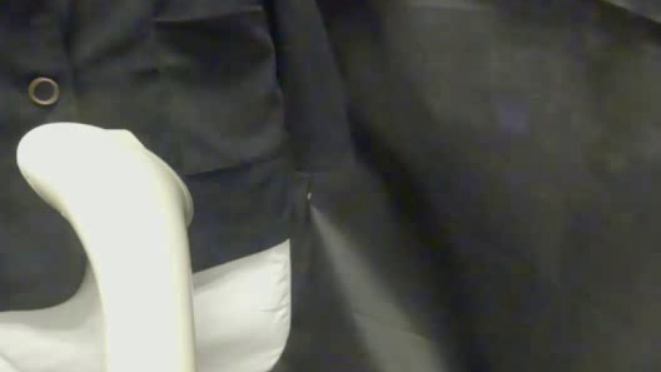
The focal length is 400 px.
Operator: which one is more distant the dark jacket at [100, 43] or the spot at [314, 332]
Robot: the spot at [314, 332]
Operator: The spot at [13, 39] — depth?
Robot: 20.9 cm
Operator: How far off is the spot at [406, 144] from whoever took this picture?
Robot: 65.3 cm
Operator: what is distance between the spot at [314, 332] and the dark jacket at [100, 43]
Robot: 101.4 cm
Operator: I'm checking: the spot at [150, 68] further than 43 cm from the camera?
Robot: no
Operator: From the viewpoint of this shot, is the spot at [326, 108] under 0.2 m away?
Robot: no
